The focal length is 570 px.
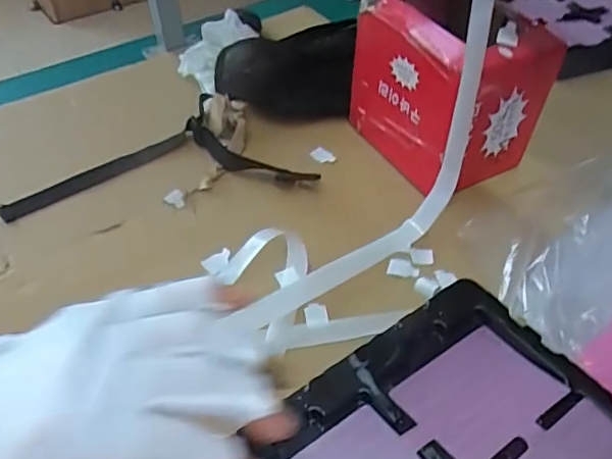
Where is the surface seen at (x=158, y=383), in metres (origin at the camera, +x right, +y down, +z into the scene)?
(-0.056, 0.058, 0.220)

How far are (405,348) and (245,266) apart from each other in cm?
15.9

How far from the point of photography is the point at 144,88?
2.197 feet

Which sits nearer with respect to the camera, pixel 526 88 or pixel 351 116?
pixel 526 88

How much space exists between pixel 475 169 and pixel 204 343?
38.1 cm

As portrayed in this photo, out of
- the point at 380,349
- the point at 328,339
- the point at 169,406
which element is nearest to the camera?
the point at 169,406

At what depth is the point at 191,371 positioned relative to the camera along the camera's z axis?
0.227 meters

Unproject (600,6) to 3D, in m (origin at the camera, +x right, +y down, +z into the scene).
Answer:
(0.388, -0.294, 0.735)

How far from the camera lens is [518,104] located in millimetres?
501

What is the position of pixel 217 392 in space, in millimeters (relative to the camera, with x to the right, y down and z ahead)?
(-34, 63, 224)

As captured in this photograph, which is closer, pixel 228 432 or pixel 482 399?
pixel 228 432

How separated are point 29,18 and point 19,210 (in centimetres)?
206.5

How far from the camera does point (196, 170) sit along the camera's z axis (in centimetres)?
57.3

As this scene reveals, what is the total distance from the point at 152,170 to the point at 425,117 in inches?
10.80

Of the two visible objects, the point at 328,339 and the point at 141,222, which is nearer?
the point at 328,339

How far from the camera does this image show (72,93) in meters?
0.659

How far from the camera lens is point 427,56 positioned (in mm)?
475

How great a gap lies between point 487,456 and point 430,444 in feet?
0.102

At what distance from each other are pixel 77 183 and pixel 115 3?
6.287ft

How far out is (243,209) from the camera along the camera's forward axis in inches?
21.61

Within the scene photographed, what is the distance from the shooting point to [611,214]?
1.455ft

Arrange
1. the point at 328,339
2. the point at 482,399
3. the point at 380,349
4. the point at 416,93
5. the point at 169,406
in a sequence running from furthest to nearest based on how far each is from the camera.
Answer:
the point at 416,93 > the point at 328,339 > the point at 380,349 > the point at 482,399 > the point at 169,406

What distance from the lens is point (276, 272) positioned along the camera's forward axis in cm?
49.2
